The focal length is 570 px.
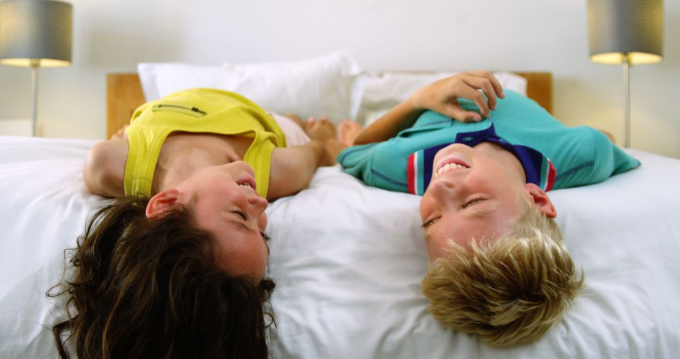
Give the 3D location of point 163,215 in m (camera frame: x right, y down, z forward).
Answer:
(-0.25, 0.05, 0.81)

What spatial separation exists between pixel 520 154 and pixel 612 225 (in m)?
0.23

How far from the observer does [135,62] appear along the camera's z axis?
2678 millimetres

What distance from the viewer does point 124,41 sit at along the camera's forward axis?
2682mm

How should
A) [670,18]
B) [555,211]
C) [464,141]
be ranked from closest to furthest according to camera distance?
1. [555,211]
2. [464,141]
3. [670,18]

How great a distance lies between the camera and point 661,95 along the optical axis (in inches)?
107

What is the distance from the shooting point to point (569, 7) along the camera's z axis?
2.64 m

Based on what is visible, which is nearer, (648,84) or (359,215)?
(359,215)

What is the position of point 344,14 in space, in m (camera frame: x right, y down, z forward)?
(0.02, -0.76, 2.66)

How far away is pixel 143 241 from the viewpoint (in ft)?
2.49

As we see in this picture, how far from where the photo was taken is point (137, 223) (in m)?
0.81

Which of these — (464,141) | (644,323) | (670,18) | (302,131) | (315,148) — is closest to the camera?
(644,323)

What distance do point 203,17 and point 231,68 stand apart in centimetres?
53

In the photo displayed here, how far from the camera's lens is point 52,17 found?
7.59ft

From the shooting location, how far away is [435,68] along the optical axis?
8.80 feet

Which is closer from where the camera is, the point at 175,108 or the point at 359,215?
the point at 359,215

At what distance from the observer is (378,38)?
8.73 ft

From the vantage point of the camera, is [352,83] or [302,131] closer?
[302,131]

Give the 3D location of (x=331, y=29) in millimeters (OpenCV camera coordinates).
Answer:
(-39, -698, 2670)

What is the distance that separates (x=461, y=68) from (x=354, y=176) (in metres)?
1.57

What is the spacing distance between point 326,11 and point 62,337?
2159 mm

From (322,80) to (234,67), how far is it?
37cm

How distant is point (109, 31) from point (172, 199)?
213 cm
